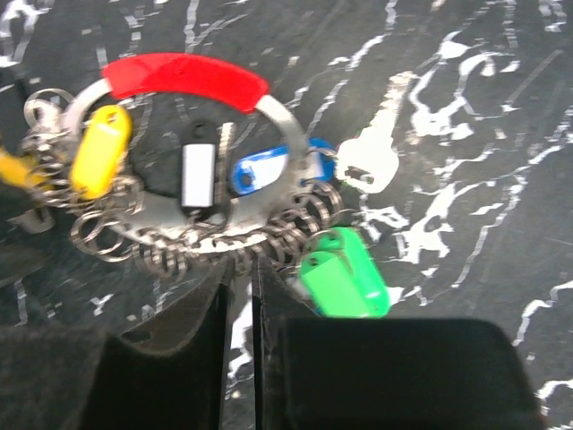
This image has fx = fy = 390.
A vertical line sweeps across the photo from left to right. Which does it reach last, the blue tag at (257, 169) or the yellow tag at (109, 129)?
a) the blue tag b) the yellow tag
a
If a vertical line through the gripper splits the frame and I delete the piece holding the yellow tag at (109, 129), is it the right or left piece that gets deleted?
a) left b) right
a
